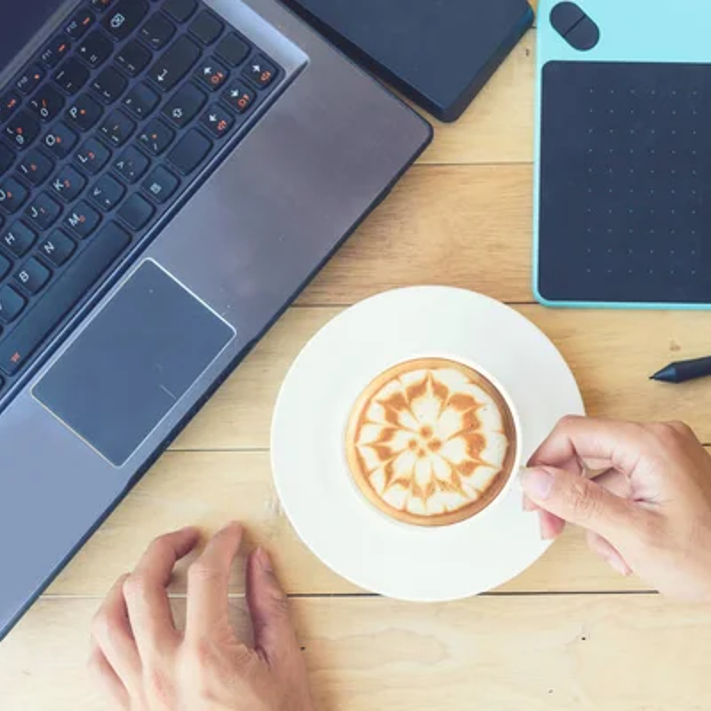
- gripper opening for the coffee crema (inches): 3.3
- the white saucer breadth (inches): 6.2
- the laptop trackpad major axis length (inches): 3.5
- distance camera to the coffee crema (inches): 29.9
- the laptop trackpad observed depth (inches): 30.0
